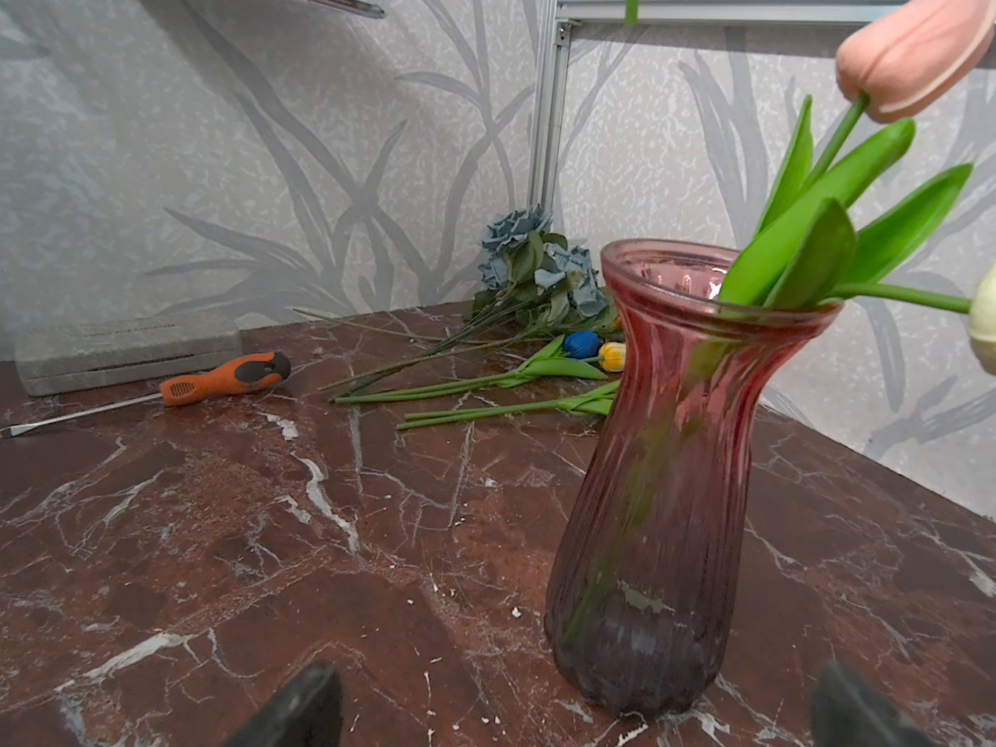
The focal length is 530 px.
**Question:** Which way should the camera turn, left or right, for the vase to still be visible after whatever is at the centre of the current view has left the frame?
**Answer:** right

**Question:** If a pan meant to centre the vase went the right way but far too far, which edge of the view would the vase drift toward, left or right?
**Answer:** left

